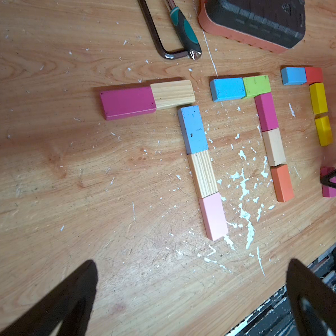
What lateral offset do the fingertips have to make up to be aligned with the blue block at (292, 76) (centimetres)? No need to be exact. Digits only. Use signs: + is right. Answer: +20
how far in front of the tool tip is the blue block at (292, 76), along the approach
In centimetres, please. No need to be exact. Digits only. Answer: 34
